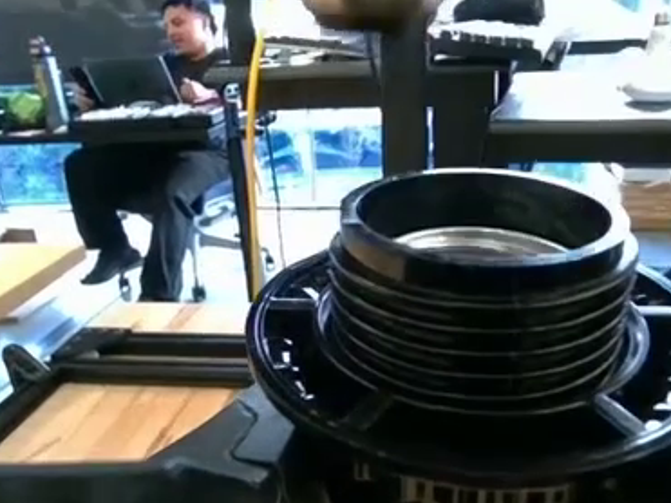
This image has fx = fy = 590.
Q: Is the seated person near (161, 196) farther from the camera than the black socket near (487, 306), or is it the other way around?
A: the seated person
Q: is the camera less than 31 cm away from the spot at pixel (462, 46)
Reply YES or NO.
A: NO
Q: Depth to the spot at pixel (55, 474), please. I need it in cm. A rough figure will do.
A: approx. 4 cm
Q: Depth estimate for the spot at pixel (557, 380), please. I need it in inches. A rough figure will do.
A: approx. 3 in
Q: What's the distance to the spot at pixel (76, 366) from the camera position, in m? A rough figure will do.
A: approx. 0.64 m
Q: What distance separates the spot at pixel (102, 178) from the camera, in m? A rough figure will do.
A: approx. 2.29 m
